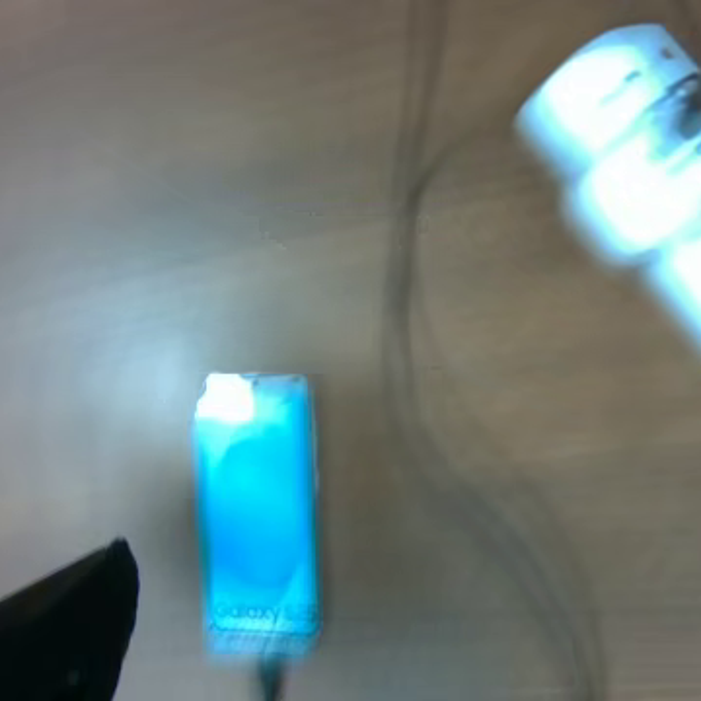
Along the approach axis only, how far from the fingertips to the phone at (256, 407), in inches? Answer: 9.4
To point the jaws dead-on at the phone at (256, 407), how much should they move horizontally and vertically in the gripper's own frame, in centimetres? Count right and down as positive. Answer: (-10.7, 10.8)
